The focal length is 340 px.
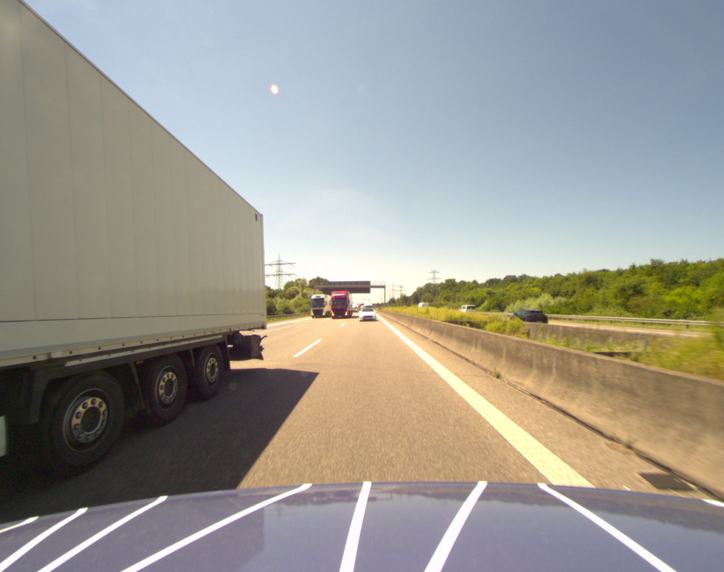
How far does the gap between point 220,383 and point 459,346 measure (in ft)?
22.3

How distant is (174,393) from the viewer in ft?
15.6

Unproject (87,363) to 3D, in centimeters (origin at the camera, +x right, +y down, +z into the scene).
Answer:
(-263, 75, 325)

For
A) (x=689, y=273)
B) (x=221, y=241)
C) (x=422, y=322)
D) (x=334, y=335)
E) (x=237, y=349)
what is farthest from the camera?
(x=689, y=273)

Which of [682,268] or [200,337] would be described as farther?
[682,268]

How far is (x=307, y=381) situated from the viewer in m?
7.61

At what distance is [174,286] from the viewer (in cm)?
483

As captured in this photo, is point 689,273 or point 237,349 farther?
point 689,273

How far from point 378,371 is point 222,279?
4.31 meters

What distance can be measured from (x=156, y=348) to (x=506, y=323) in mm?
13401

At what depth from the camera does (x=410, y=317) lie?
23167 millimetres

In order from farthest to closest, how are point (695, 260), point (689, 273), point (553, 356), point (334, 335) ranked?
point (695, 260), point (689, 273), point (334, 335), point (553, 356)

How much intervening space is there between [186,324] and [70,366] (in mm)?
1990

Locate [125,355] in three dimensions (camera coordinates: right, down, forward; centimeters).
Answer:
(-262, 77, 375)

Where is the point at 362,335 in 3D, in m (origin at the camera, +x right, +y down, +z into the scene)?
(0.01, 2.86, 19.39)

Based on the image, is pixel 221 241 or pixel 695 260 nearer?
pixel 221 241

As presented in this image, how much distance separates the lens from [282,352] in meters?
12.9

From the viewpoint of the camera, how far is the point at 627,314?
117 ft

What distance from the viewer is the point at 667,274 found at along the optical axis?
6759cm

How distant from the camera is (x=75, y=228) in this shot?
3.29m

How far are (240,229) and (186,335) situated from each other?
3206 mm

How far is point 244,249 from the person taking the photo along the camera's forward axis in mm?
7693

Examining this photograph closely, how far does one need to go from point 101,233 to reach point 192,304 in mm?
1880
